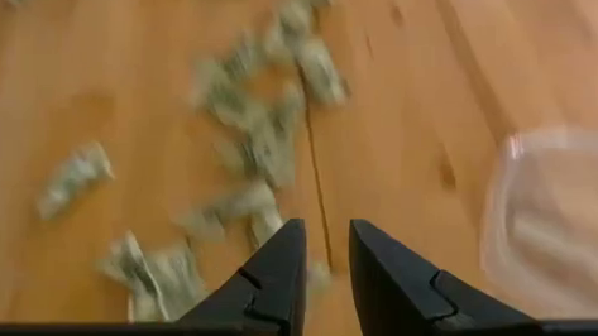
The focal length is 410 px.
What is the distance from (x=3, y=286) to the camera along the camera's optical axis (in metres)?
0.229

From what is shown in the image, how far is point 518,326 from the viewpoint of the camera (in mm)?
42

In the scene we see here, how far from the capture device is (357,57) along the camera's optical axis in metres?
0.305

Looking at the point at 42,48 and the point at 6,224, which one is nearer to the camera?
the point at 6,224

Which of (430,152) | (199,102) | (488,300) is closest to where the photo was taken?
(488,300)

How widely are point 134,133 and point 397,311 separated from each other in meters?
0.245

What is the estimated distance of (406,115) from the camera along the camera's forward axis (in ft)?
0.919

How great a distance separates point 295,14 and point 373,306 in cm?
27.5

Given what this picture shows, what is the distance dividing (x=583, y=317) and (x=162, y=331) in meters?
0.253

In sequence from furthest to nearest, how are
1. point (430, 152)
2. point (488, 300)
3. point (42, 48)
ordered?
point (42, 48)
point (430, 152)
point (488, 300)

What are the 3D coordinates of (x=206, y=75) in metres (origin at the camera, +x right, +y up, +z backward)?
(-0.066, 0.066, -0.293)

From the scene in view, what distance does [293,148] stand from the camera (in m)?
0.269

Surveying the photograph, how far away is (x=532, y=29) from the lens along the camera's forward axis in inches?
12.41

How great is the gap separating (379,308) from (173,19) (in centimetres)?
30.6

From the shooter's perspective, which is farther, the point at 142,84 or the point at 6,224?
the point at 142,84

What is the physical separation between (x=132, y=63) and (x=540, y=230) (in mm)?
296

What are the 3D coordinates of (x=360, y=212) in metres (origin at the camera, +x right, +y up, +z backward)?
(0.037, -0.027, -0.248)

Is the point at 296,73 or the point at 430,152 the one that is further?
the point at 296,73

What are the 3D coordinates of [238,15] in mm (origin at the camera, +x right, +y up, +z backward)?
(-48, 121, -326)

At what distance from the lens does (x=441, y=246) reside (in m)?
0.237

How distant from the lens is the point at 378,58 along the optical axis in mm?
304

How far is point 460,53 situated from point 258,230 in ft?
0.651

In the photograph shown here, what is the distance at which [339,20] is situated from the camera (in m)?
0.323
